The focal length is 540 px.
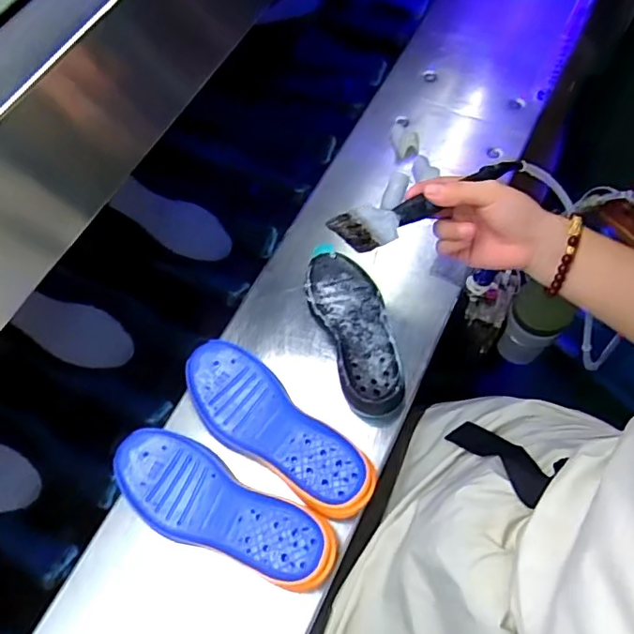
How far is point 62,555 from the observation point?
0.59 m

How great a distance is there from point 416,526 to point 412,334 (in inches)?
9.64

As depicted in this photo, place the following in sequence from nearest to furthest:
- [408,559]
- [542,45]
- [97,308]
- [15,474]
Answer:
[408,559], [15,474], [97,308], [542,45]

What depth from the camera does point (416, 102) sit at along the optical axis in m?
0.86

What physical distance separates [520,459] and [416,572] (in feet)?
0.44

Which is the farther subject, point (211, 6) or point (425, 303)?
point (211, 6)

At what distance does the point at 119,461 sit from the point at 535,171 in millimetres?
492

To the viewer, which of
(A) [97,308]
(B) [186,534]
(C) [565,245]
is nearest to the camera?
(C) [565,245]

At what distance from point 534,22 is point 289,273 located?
82.2 cm

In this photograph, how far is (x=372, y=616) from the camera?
20.93 inches

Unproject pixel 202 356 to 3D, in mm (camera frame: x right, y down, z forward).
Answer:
(-129, 45, 609)

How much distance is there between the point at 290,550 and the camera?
1.716ft

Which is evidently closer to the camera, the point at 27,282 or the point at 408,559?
the point at 408,559

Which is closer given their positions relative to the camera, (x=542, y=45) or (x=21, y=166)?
(x=21, y=166)

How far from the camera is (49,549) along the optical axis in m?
0.59

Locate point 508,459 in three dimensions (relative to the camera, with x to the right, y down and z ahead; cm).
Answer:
(16.5, 12.2, 46.6)

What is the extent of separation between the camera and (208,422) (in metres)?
0.59

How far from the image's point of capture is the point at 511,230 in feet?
1.41

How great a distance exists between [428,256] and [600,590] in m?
0.48

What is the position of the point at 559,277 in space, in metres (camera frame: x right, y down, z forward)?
(0.196, -0.032, 0.439)

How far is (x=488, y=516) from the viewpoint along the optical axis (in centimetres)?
43.7

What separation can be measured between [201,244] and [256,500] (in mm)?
365

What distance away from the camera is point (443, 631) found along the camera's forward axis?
444 mm
